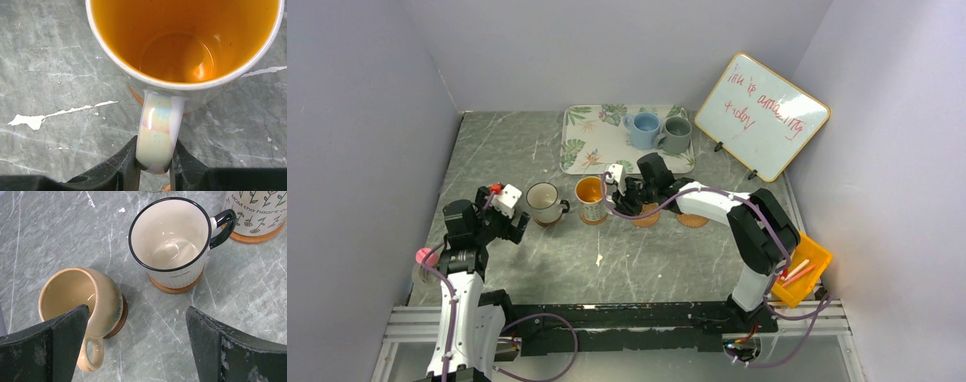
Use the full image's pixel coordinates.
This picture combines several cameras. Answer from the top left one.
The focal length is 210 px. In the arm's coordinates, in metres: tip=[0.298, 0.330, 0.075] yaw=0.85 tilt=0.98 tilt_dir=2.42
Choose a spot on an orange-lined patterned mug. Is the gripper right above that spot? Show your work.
Orange-lined patterned mug: at (183, 44)
Where the gripper would land: (155, 142)
Gap right in the image ≈ 0.022 m
Gap up in the image ≈ 0.083 m
Image right, in the arm's axes = (cos(yaw), sin(yaw)) = (cos(0.85), sin(0.85)) = (0.660, 0.751)
Image up, in the arm's axes = (-sin(yaw), cos(yaw)) = (-0.751, 0.660)
Move = gap right × image right + gap up × image up = 0.022 × (0.660, 0.751) + 0.083 × (-0.751, 0.660) = (-0.048, 0.071) m
Target = tip + move = (0.298, 0.330) + (-0.048, 0.071) = (0.250, 0.401) m
Length of the move = √((-0.048)² + 0.071²) = 0.086 m
Lined up (within 0.02 m)? 0.086 ≥ 0.02, so no
